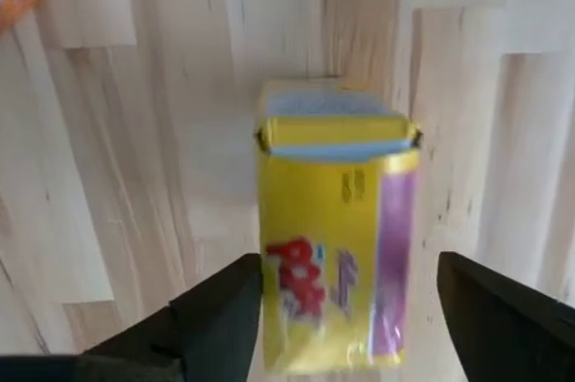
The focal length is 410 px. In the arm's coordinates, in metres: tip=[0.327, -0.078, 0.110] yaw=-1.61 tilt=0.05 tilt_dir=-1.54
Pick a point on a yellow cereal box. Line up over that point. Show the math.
Yellow cereal box: pixel (334, 238)
Where the gripper would land: (356, 268)
Error right in the picture ≈ -0.007 m
Error up in the picture ≈ 0.013 m
Picture right, in the arm's axes = (cos(yaw), sin(yaw)) = (cos(-1.61), sin(-1.61)) = (-0.039, -0.999)
Picture up, in the arm's axes = (-sin(yaw), cos(yaw)) = (0.999, -0.039)
Move = error right × picture right + error up × picture up = -0.007 × (-0.039, -0.999) + 0.013 × (0.999, -0.039) = (0.013, 0.006) m
Target = tip + move = (0.327, -0.078) + (0.013, 0.006) = (0.340, -0.072) m
Distance to move = √(0.013² + 0.006²) = 0.014 m
Lined up to begin with (within 0.02 m)? 0.014 < 0.02, so yes
